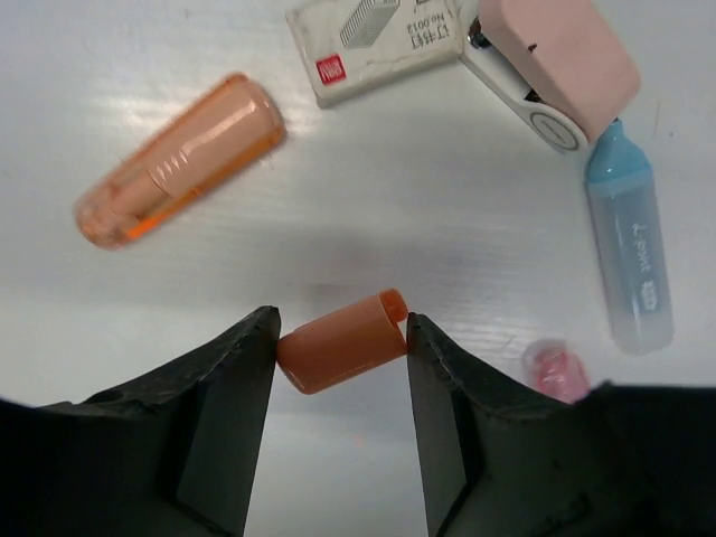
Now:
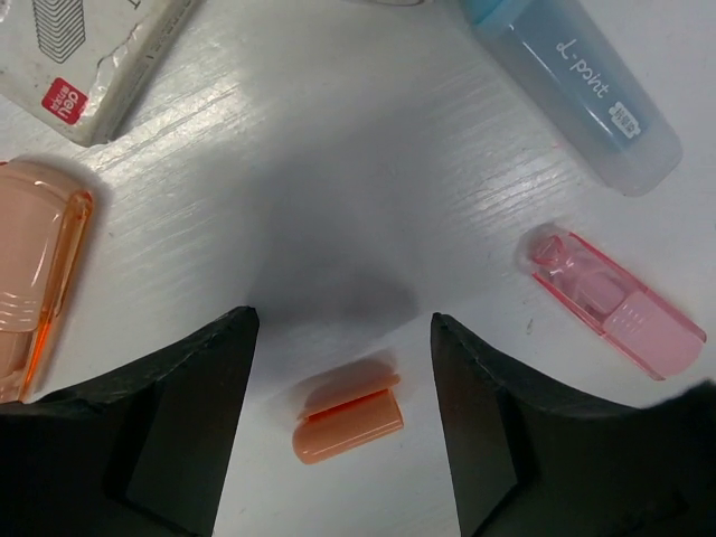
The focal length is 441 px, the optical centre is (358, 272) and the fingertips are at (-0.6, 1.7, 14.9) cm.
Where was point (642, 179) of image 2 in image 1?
[639, 343]
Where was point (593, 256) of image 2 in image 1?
[580, 382]
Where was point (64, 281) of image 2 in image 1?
[220, 178]
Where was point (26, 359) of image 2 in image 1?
[146, 215]
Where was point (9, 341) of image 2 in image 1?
[151, 194]
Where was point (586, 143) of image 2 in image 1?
[615, 299]
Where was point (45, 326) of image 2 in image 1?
[181, 199]
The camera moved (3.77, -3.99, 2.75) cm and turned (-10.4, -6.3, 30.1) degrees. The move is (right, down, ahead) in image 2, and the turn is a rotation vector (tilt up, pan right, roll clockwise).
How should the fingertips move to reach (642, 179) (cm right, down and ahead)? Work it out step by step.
Same point in image 1: (639, 343)
Lens distortion: small
With the camera's turn undone = (639, 343) rotated by (10.4, 6.3, -30.1) degrees = (693, 90)
Shift in y = 90 − 179 = -89 px
Pixels from centre = 90 − 272 = -182 px
Depth = (focal length × move down − pixels from centre × move ahead) ÷ shift = (441 × (-3.99) − (-182) × 2.75) ÷ (-89) = (-1759.59 − (-500.5)) ÷ (-89) = -1259.09 ÷ (-89) = 14.1 cm
Right of the camera ≈ 9.2 cm
Down from the camera ≈ -3.0 cm
Offset = (right, down, depth) − fingertips = (9.2, -3.0, 14.1) − (-0.6, 1.7, 14.9) = (9.8, -4.7, -0.8) cm
If I closed now, would that point be between the fingertips? no
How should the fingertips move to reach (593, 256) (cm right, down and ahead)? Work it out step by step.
Same point in image 1: (580, 382)
Lens distortion: small
With the camera's turn undone = (580, 382) rotated by (10.4, 6.3, -30.1) degrees = (648, 162)
Shift in y = 162 − 256 = -94 px
Pixels from centre = 162 − 272 = -110 px
Depth = (focal length × move down − pixels from centre × move ahead) ÷ shift = (441 × (-3.99) − (-110) × 2.75) ÷ (-94) = (-1759.59 − (-302.5)) ÷ (-94) = -1457.09 ÷ (-94) = 15.5 cm
Right of the camera = (x − centre x) × depth ÷ focal length = (593 − 358) × 15.5 ÷ 441 = 8.3 cm
Down from the camera = (y − centre y) × depth ÷ focal length = (256 − 272) × 15.5 ÷ 441 = -0.6 cm
Offset = (right, down, depth) − fingertips = (8.3, -0.6, 15.5) − (-0.6, 1.7, 14.9) = (8.9, -2.3, 0.6) cm
If I closed now, would that point be between the fingertips? no
